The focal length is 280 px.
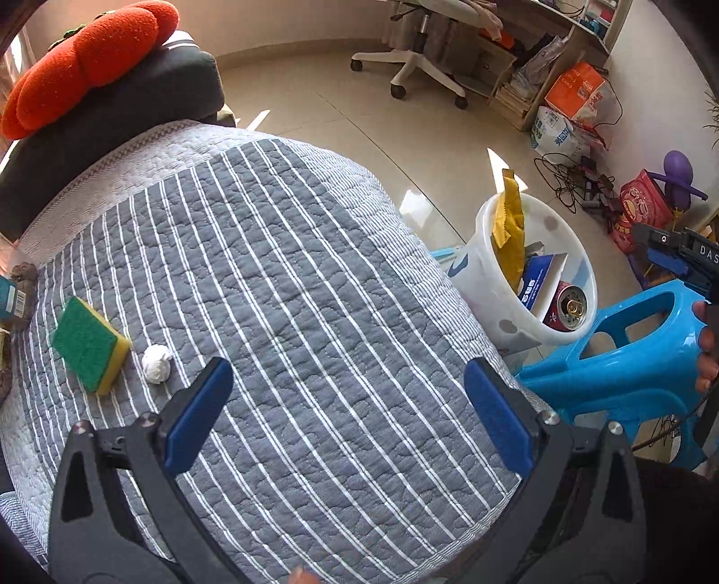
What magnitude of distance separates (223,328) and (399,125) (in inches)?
35.31

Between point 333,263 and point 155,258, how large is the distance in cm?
18.4

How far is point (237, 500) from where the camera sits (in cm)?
15.3

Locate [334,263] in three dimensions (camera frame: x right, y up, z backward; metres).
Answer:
(-0.011, 0.018, -0.250)

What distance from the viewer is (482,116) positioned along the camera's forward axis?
997 millimetres

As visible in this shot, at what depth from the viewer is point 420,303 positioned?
24.4 cm

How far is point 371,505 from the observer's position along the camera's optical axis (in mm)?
164

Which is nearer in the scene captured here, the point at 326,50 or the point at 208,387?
the point at 208,387

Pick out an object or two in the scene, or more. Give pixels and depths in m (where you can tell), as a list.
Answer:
- orange plush (85, 59)
- blue card pack (537, 280): 0.243 m
- white bucket (485, 287): 0.247 m
- yellow wrapper (510, 234): 0.246 m
- red can (568, 308): 0.222 m
- grey striped quilt (287, 269): 0.243 m

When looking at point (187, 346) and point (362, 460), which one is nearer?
point (362, 460)

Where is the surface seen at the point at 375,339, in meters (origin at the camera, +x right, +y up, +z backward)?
(0.023, -0.047, -0.227)

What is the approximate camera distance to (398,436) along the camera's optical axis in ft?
0.63

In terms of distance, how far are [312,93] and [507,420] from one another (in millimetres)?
1130

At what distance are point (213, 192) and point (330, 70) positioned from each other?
45.61 inches

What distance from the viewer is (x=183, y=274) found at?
230 millimetres

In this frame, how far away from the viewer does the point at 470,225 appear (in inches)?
26.21

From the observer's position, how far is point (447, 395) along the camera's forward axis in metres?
0.21

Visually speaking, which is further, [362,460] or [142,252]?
[142,252]
